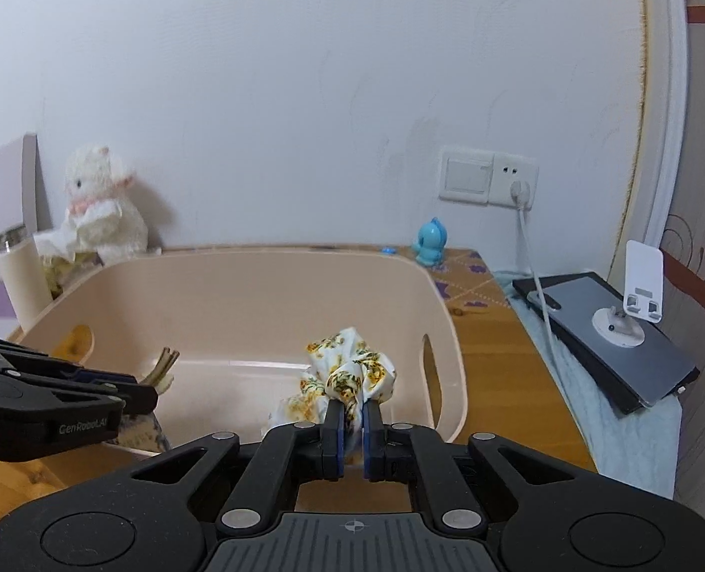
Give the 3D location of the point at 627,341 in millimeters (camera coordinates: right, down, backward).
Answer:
(428, 75, -464)

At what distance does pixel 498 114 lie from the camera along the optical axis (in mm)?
549

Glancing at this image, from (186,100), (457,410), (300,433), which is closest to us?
(300,433)

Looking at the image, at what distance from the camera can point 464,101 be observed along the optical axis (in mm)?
541

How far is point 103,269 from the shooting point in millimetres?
298

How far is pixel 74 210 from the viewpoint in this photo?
49.8 cm

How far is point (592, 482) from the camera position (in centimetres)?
5.7

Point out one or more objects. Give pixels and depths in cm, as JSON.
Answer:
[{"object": "blue figurine", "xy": [428, 240], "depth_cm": 56.8}, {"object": "beige plastic bin", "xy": [276, 268], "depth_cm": 32.0}, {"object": "white stand", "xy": [606, 333], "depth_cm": 48.4}, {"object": "floral scrunchie", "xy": [351, 373], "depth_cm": 14.6}]

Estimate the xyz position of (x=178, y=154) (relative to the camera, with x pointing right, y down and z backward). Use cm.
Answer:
(-30.4, -23.7, -58.0)

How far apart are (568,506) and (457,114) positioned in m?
0.611

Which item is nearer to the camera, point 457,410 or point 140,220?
point 457,410

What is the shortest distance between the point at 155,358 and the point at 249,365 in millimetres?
108

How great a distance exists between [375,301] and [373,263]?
34 mm

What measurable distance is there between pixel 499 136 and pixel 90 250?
0.699 m

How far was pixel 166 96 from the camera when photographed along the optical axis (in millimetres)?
528

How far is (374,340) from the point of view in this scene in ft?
1.104

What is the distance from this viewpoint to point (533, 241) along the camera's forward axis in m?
0.655
